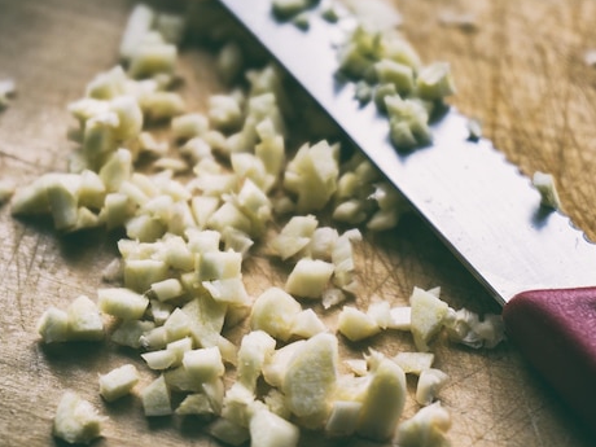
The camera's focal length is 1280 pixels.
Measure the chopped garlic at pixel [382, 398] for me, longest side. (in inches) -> My estimate is 0.4 in.
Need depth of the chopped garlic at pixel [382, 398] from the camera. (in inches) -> Somewhere near 6.8 in.
